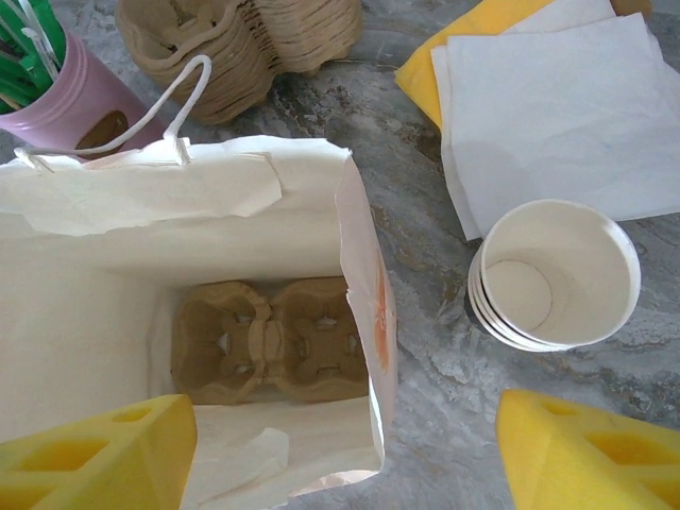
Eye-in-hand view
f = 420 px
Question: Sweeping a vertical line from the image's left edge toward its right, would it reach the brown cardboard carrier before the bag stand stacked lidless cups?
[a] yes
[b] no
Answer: a

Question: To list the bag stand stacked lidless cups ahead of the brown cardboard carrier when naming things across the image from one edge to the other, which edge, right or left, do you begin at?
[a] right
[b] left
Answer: a

